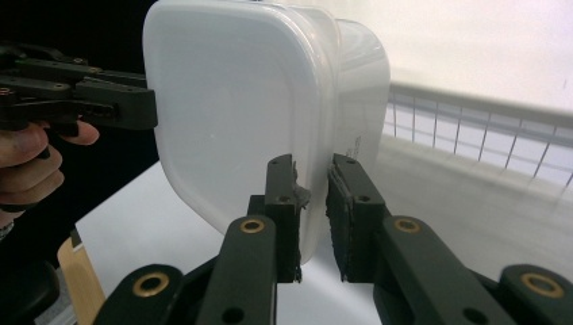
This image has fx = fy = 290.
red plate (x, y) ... Not found.
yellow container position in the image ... Not in this picture.
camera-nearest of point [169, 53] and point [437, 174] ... Point [169, 53].
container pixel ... [257, 115]
